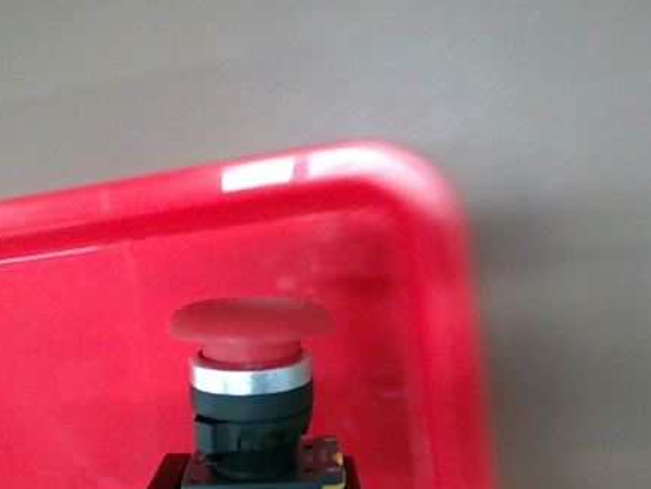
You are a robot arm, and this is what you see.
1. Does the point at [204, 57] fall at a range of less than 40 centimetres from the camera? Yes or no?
Yes
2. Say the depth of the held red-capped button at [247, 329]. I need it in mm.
134
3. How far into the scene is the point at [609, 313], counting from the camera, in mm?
222
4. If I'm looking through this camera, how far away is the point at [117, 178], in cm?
23.7
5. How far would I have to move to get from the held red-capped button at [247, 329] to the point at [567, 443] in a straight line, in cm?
15.9
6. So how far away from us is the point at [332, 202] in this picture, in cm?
22.2
